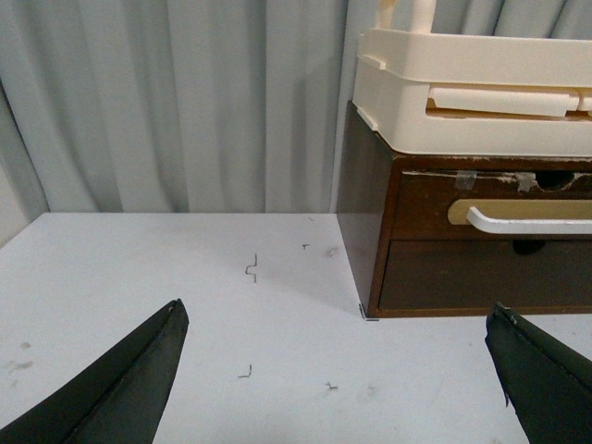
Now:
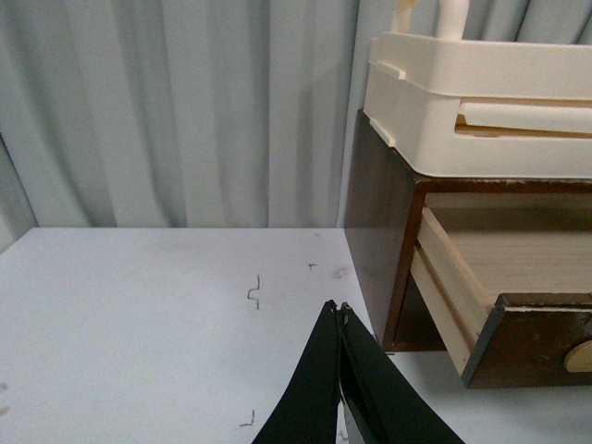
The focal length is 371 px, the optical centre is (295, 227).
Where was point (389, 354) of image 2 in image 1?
[374, 320]
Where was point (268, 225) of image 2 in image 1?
[265, 210]
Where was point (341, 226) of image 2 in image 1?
[334, 211]
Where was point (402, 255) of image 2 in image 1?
[383, 226]
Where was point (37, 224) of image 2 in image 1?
[49, 209]
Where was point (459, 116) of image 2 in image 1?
[429, 99]
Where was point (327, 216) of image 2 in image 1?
[321, 202]
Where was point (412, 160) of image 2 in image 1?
[390, 140]
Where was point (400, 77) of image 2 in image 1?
[381, 67]
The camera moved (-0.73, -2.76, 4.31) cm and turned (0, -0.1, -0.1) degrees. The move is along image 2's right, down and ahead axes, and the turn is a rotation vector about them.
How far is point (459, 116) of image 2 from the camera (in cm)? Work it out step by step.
In image 1: (429, 99)
Lens distortion: small
Corrected for the turn = (429, 99) rotated by (0, 0.1, 0.1) degrees = (430, 99)
Parallax in x = 430 - 459 = -29 px
Pixels from centre = 430 - 295 = 135 px
Depth = (focal length * move right - pixels from centre * move ahead) / parallax = (371 * (-0.73) - 135 * 4.31) / (-29) = (-270.83 - 581.85) / (-29) = -852.68 / (-29) = 29.4 cm
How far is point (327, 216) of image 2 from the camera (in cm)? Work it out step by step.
In image 1: (321, 202)
Lens distortion: small
Corrected for the turn = (321, 202) rotated by (0, 0.1, 0.1) degrees = (322, 202)
Parallax in y = 202 - 216 = -14 px
Pixels from centre = 202 - 227 = -25 px
Depth = (focal length * move down - pixels from centre * move ahead) / parallax = (371 * (-2.76) - (-25) * 4.31) / (-14) = (-1023.96 - (-107.75)) / (-14) = -916.21 / (-14) = 65.4 cm
